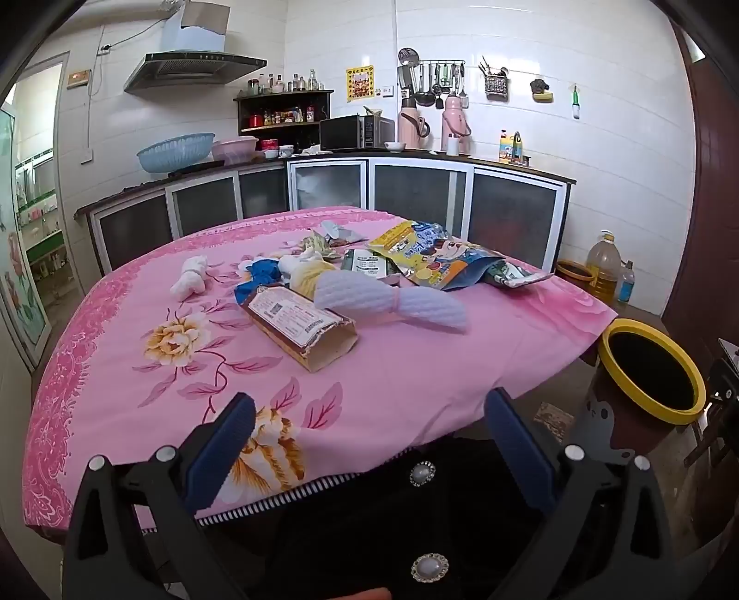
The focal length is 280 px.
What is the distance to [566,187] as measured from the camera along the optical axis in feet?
3.388

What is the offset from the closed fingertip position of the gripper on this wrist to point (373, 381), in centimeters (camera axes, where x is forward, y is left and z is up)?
(9.1, -0.4, -1.8)

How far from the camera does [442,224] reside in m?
1.485

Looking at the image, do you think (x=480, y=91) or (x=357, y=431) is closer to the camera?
(x=357, y=431)

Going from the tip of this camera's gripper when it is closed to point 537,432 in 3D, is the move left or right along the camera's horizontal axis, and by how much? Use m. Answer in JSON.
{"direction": "right", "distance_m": 0.054}

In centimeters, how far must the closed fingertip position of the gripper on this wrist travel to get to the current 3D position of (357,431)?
6.7

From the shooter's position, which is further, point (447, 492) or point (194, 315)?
point (194, 315)

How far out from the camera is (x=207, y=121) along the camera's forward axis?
1.568 meters

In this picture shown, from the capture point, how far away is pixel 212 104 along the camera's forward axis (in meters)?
1.522

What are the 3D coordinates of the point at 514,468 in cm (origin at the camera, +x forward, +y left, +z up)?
(7.7, -4.9, -5.2)

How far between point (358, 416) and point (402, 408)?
0.033 m

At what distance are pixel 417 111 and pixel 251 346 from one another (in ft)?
6.468

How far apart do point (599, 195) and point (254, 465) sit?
2.182m

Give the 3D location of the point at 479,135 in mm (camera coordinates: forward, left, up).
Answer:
(1559, -753, 1227)

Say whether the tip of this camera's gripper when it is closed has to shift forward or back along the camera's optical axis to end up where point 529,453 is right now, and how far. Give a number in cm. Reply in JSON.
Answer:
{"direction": "back", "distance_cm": 6.1}

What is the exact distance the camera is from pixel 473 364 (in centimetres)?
24.5

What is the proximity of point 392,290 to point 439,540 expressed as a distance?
0.718 ft

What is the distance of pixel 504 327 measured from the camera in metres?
0.298

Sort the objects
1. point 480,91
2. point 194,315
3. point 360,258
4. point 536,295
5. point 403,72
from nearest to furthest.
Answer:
point 194,315 → point 536,295 → point 360,258 → point 480,91 → point 403,72

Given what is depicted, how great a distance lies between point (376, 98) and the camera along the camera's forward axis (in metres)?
1.745

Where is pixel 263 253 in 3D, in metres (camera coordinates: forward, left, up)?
(0.503, 0.200, 0.114)

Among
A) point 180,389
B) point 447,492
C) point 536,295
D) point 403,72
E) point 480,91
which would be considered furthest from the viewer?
point 403,72

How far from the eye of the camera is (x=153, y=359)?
23.5 cm

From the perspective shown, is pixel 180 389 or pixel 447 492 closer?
pixel 447 492

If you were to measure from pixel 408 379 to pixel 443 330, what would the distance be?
8.4 centimetres

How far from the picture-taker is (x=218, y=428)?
0.078m

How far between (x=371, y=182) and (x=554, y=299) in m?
1.446
